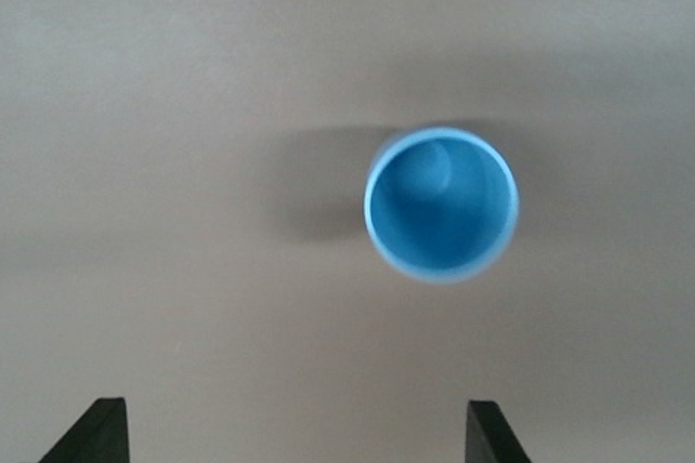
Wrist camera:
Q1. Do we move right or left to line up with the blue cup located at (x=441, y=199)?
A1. Right.

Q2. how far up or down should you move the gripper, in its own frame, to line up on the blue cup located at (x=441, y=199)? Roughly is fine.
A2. 5 cm up.

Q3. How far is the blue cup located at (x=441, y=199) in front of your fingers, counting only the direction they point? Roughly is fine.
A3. 23 cm.

